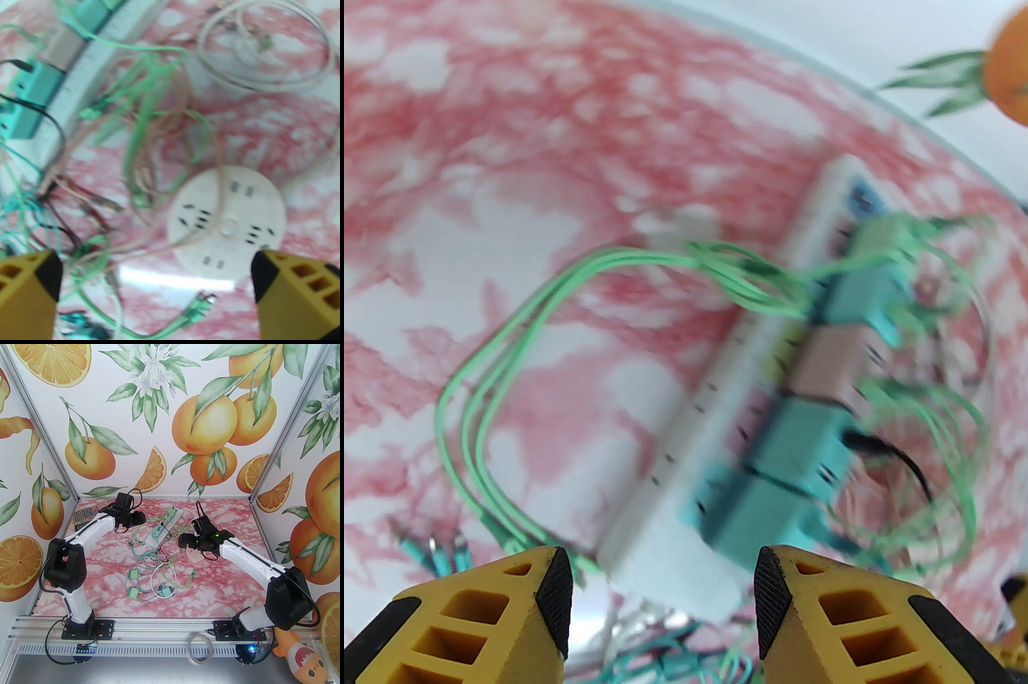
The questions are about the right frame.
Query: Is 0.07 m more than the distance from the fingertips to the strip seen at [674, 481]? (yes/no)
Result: No
